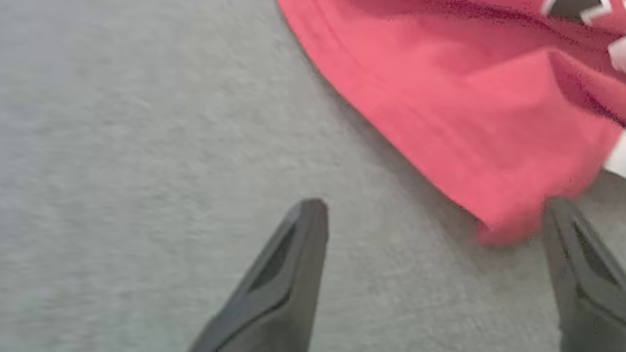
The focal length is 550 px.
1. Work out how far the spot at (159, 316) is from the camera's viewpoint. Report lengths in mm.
About 145 millimetres
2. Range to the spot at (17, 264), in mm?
About 154 millimetres
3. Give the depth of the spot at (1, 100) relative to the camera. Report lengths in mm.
About 197 millimetres
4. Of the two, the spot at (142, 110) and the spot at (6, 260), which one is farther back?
The spot at (142, 110)
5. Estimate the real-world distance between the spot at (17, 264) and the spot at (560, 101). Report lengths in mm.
About 160 millimetres
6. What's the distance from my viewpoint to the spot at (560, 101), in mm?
About 166 millimetres
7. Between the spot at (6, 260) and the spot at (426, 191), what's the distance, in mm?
About 115 millimetres
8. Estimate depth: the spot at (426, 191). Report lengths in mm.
About 174 millimetres
